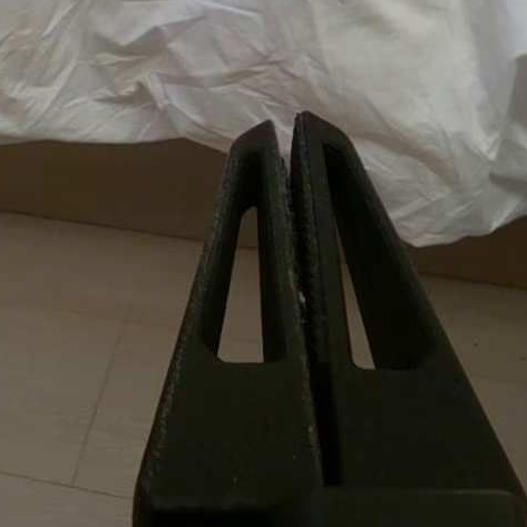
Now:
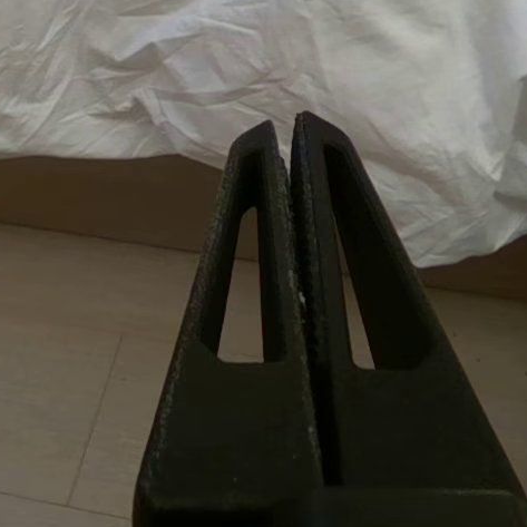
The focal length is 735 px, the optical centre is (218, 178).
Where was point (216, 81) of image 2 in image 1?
[219, 64]
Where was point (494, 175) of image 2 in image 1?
[490, 154]
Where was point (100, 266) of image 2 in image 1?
[104, 254]
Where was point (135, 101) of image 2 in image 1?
[139, 86]
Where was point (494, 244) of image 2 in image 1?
[490, 224]
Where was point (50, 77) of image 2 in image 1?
[56, 61]
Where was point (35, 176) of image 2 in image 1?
[39, 164]
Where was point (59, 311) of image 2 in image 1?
[63, 297]
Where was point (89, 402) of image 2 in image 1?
[93, 386]
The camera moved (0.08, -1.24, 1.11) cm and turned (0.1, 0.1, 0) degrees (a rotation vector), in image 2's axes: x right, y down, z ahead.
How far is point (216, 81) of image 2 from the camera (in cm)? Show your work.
Same point in image 1: (219, 64)
Lens distortion: small
With the camera's turn undone = (219, 64) rotated by (-0.1, -0.1, 0) degrees = (218, 65)
Shift in y = 65 - 81 = -16 px
Pixels from centre = 65 - 178 = -113 px
Depth = (focal length * move down - pixels from centre * move ahead) / shift = (735 * (-1.24) - (-113) * 1.11) / (-16) = (-911.4 - (-125.43)) / (-16) = -785.97 / (-16) = 49.1 cm
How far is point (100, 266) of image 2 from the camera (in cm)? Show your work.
Same point in image 1: (104, 254)
Lens distortion: small
With the camera's turn undone = (104, 254) rotated by (-0.1, -0.1, 0) degrees = (103, 255)
Shift in y = 255 - 266 = -11 px
Pixels from centre = 255 - 178 = 77 px
Depth = (focal length * move down - pixels from centre * move ahead) / shift = (735 * (-1.24) - 77 * 1.11) / (-11) = (-911.4 - 85.47) / (-11) = -996.87 / (-11) = 90.6 cm
